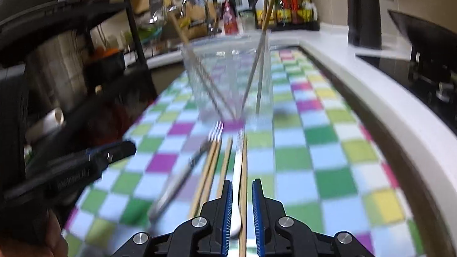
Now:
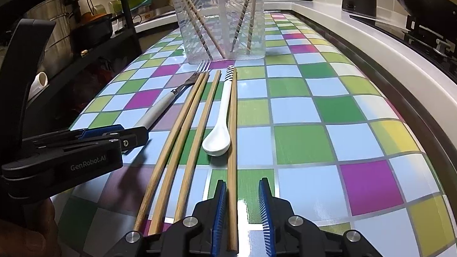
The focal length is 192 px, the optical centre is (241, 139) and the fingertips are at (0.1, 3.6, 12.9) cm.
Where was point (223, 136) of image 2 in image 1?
[236, 218]
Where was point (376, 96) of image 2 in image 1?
[373, 164]
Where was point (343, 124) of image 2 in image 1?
[338, 200]
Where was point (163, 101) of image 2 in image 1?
[181, 172]
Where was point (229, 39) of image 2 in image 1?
[237, 92]
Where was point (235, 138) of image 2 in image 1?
[245, 217]
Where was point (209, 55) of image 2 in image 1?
[220, 115]
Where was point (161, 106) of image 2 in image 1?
[180, 178]
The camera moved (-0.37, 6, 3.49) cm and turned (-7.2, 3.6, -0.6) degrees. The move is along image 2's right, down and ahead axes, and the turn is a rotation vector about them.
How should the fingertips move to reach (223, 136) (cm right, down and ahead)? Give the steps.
Same point in image 1: (236, 218)
Lens distortion: too large to triangulate
Estimated depth ≈ 15.7 cm
Right of the camera = (x - centre x) × depth / focal length = (223 - 241) × 15.7 / 192 = -1.5 cm
Down from the camera = (y - centre y) × depth / focal length = (136 - 139) × 15.7 / 192 = -0.2 cm
Offset = (right, down, depth) - fingertips = (-1.5, -0.2, 15.7) - (0.1, 3.6, 12.9) = (-1.6, -3.8, 2.8) cm
Between the fingers? no
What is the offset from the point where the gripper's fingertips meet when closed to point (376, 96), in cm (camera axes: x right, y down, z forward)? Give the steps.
Same point in image 1: (373, 164)
Lens distortion: too large to triangulate
Estimated depth ≈ 19.2 cm
Right of the camera ≈ 16.9 cm
Down from the camera ≈ -5.4 cm
Offset = (right, down, depth) - fingertips = (16.9, -5.4, 19.2) - (0.1, 3.6, 12.9) = (16.8, -9.0, 6.3) cm
Between the fingers? no
